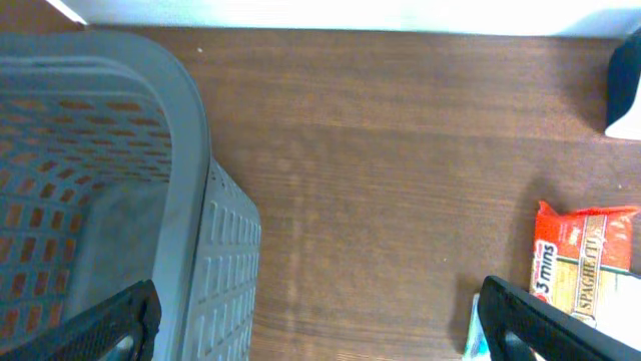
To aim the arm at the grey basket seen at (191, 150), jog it sixty-one millimetres left and seventeen millimetres up.
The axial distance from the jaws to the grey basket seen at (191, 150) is seventy-four millimetres.
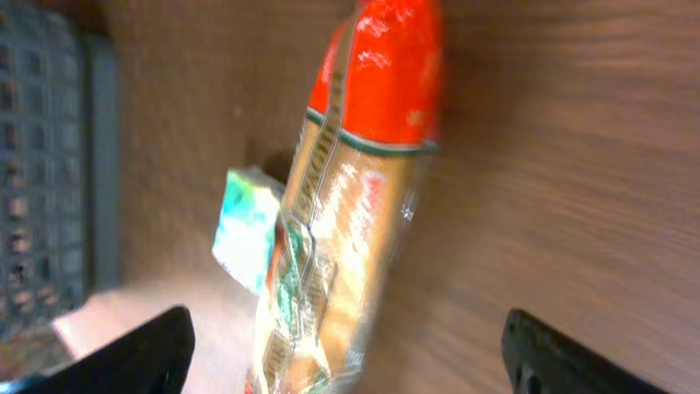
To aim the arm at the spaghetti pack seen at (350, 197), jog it one millimetre right and three millimetres up.
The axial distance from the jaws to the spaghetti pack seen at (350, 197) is seventy-five millimetres.
